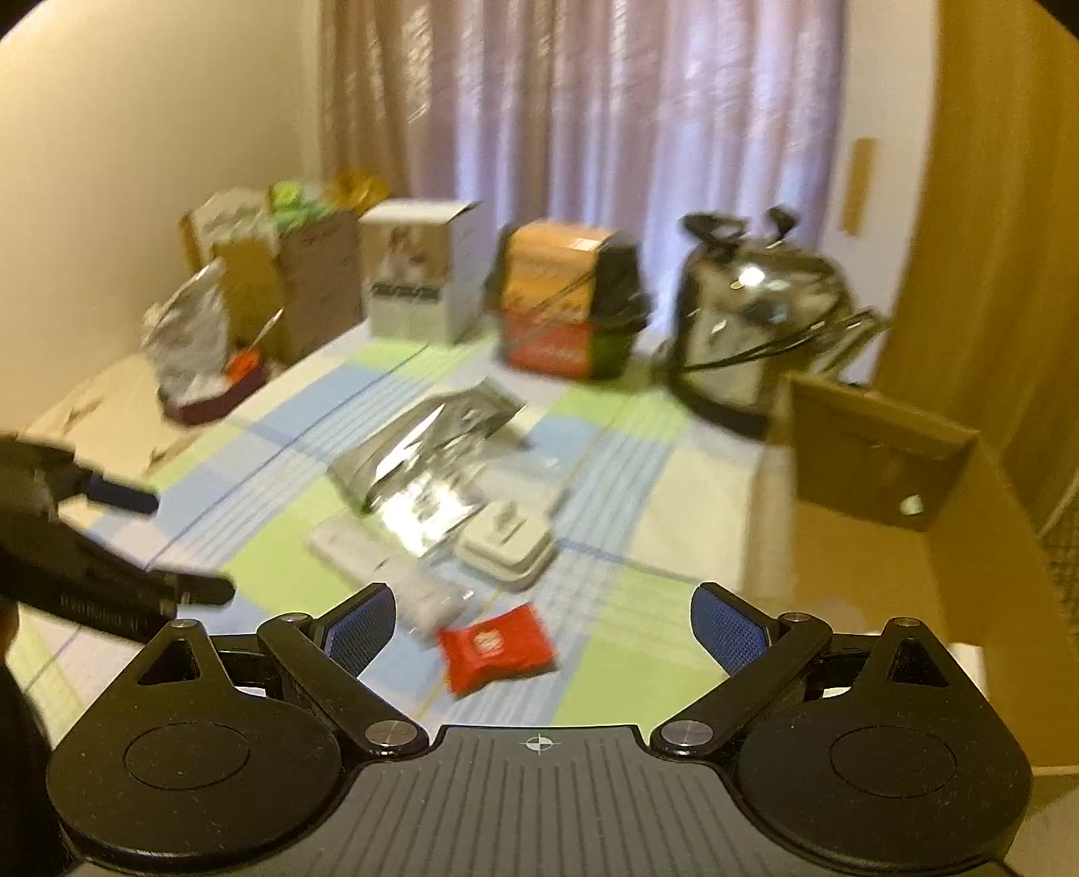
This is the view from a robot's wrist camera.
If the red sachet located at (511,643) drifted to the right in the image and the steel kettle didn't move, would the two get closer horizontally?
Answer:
yes
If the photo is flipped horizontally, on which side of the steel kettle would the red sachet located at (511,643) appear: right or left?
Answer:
right
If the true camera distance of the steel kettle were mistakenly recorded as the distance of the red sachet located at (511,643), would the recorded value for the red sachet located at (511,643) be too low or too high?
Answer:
too high
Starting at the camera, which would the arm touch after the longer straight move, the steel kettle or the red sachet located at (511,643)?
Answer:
the steel kettle
